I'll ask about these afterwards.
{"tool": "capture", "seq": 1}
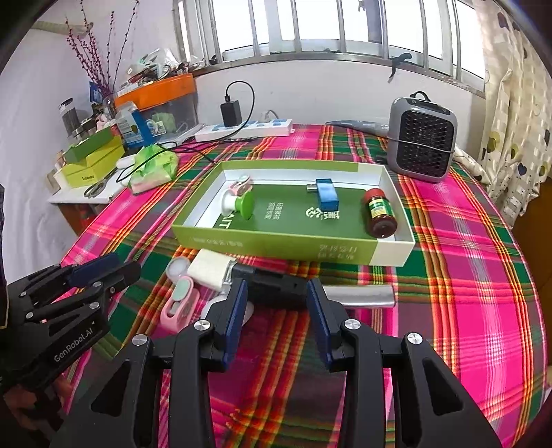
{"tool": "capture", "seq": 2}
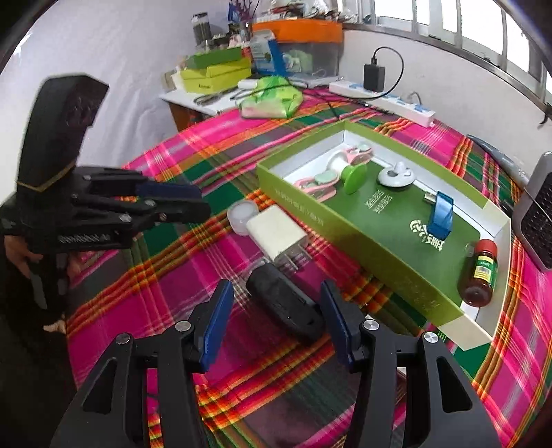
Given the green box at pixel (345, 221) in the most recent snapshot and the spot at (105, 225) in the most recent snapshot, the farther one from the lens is the green box at pixel (345, 221) in the most recent snapshot.
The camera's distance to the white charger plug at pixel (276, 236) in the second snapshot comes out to 15.3 cm.
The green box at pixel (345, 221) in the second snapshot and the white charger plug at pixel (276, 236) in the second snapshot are 5.0 cm apart.
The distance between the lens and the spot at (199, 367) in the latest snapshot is 6.2 cm.
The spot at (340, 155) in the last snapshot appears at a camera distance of 19.0 cm.
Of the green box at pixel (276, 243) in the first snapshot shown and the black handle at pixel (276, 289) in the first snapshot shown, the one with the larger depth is the green box.
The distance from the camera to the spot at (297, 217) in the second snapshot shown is 18.4 cm.
